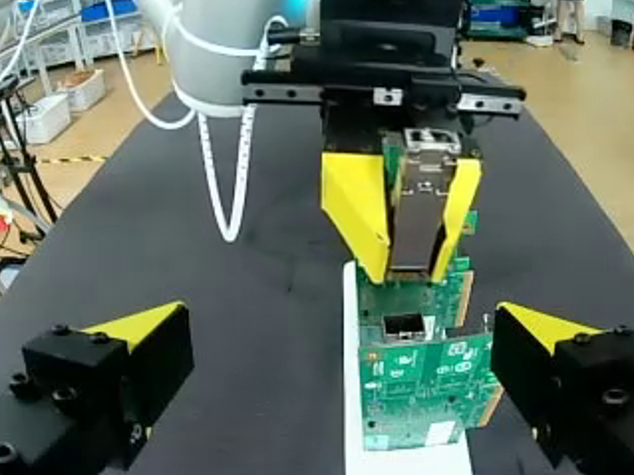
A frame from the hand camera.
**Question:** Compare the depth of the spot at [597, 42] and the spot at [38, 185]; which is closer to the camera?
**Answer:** the spot at [38, 185]

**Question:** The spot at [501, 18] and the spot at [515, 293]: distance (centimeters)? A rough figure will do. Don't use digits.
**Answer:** four hundred one centimetres

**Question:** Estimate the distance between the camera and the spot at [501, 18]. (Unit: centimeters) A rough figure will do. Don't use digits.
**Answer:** three hundred thirty-five centimetres

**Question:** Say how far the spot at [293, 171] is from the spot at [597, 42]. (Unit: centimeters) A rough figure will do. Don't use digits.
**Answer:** four hundred forty centimetres

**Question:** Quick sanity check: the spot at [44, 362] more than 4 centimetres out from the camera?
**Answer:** yes

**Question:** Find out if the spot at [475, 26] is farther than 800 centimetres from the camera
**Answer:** no

